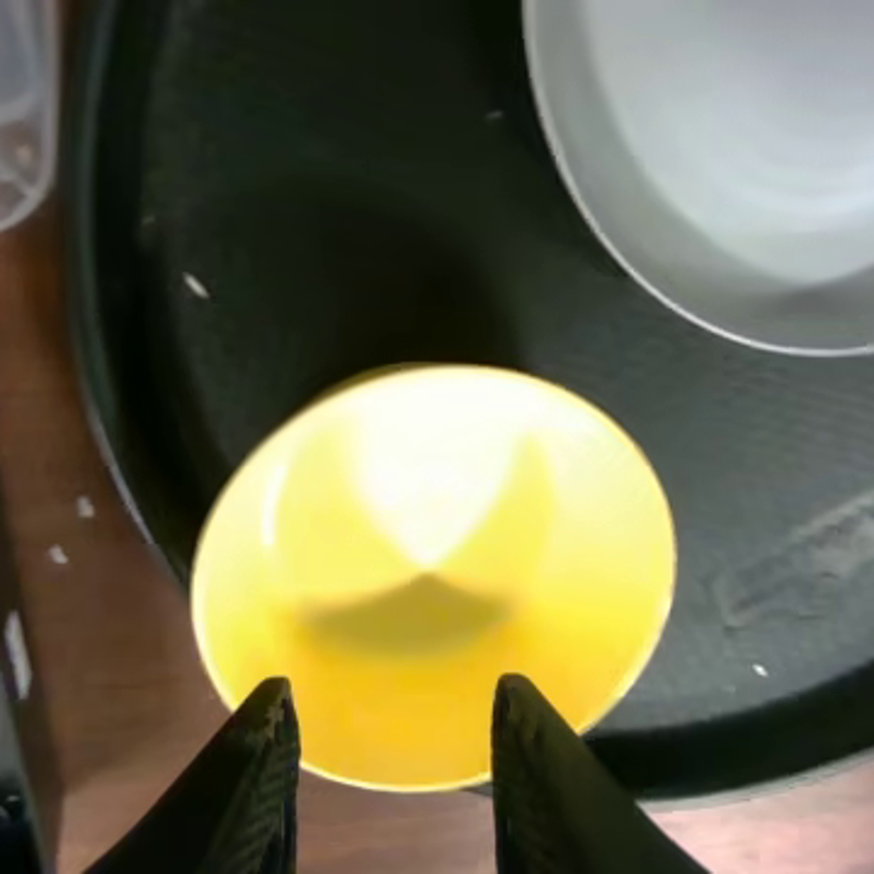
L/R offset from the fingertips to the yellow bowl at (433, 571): 10 mm right
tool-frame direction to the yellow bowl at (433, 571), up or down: down
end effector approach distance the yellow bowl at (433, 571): 128 mm
